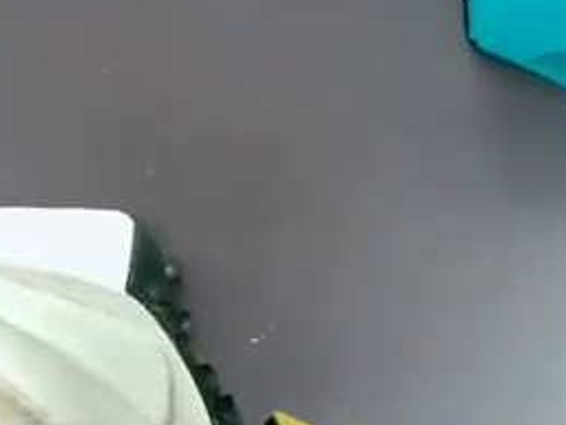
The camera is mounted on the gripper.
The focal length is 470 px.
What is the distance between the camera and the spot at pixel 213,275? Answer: 15.1 cm
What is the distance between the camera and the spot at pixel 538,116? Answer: 20.2 cm
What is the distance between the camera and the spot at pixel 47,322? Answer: 7.3 cm
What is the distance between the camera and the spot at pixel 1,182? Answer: 12.3 cm
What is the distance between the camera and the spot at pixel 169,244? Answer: 14.5 cm
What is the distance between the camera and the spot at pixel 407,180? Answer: 17.5 cm
